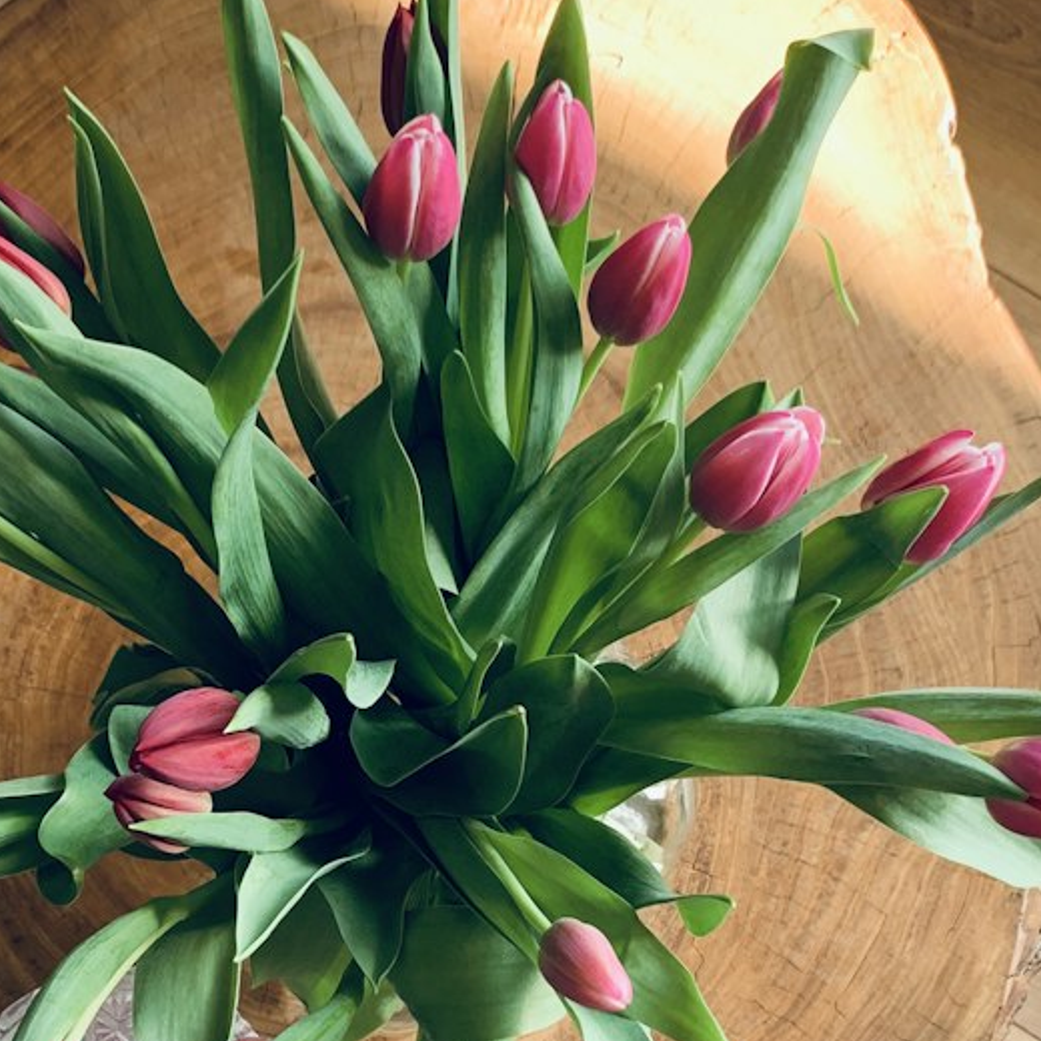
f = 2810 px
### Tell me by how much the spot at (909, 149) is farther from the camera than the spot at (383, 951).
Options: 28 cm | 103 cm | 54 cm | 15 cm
28 cm

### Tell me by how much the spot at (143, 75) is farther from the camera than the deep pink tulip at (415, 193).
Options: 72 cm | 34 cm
34 cm

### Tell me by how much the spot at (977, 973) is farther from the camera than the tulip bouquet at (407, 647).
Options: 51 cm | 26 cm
26 cm

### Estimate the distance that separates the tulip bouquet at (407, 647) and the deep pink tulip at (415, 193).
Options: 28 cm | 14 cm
14 cm

